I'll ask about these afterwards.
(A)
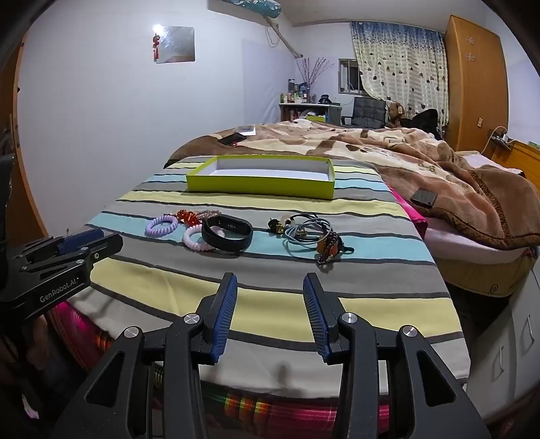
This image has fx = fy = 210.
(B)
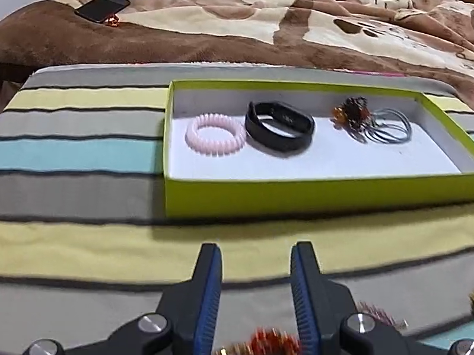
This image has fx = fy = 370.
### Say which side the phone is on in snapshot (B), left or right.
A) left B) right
A

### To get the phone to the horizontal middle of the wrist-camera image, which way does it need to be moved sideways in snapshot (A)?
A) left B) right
A

